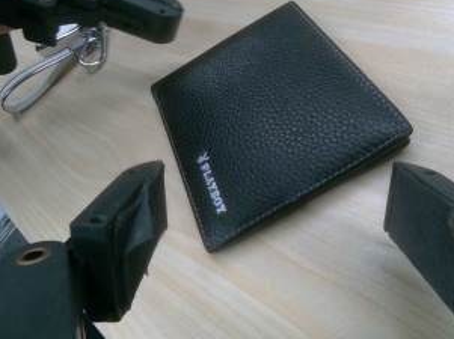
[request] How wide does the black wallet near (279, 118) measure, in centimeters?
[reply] 10.2 centimeters or so.
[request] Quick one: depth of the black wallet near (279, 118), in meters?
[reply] Close to 0.162 meters.
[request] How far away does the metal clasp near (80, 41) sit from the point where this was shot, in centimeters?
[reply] Looks like 28.2 centimeters.
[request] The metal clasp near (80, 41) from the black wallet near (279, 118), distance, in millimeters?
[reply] It's about 216 millimeters.
